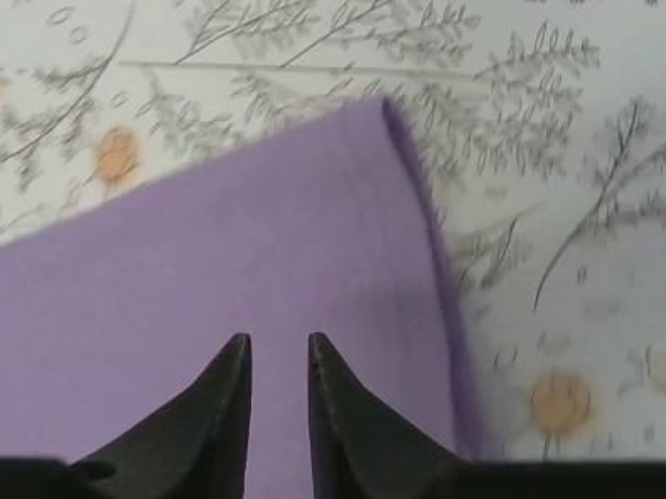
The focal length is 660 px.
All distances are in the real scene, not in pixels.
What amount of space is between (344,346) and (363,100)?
0.260ft

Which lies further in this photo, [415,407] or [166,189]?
[166,189]

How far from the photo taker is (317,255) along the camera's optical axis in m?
0.22

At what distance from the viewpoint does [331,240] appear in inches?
8.52

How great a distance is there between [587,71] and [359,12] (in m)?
0.07

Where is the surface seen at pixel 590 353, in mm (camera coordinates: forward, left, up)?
(196, -74, -30)

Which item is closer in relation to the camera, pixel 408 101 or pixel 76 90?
pixel 408 101

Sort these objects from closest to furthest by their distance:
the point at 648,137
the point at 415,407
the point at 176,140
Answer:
the point at 648,137
the point at 415,407
the point at 176,140

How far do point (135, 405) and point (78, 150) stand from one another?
0.325 feet

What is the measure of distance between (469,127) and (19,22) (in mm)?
178

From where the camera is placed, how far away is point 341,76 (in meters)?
0.21

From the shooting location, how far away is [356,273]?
0.705ft

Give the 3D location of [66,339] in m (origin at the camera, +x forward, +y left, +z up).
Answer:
(0.251, 0.104, -0.035)

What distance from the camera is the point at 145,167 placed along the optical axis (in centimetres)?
23.8

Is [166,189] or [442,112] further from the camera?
[166,189]

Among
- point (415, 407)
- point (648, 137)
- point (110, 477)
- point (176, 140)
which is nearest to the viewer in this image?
point (110, 477)

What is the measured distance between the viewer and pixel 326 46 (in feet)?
0.70

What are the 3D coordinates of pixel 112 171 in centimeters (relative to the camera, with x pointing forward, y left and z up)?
(24.3, 8.3, 2.9)

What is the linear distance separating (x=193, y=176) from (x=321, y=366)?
0.13 meters

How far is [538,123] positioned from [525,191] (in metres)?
0.02

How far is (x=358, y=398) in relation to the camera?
0.10 m

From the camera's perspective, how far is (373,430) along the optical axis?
0.295 feet

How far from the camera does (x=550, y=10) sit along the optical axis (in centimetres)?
19.1
